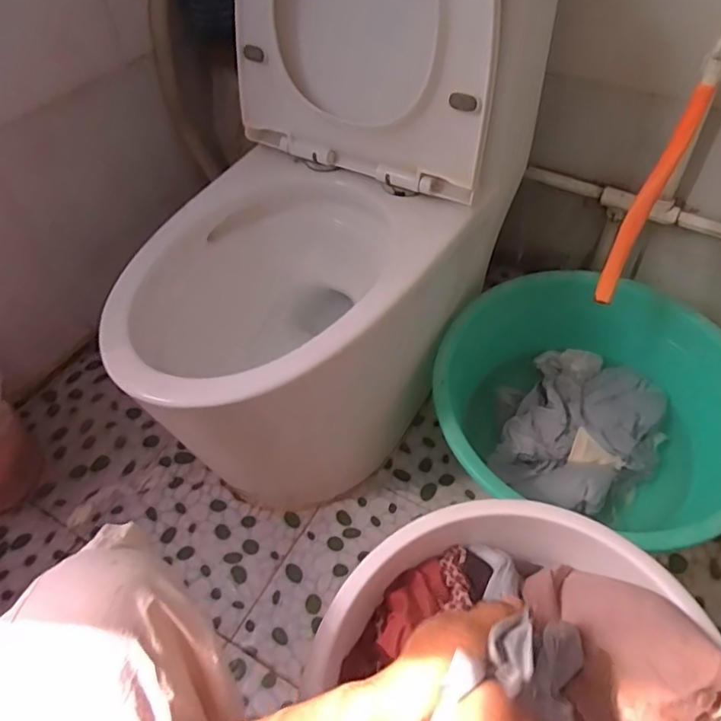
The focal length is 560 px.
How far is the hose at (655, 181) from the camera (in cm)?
78.8
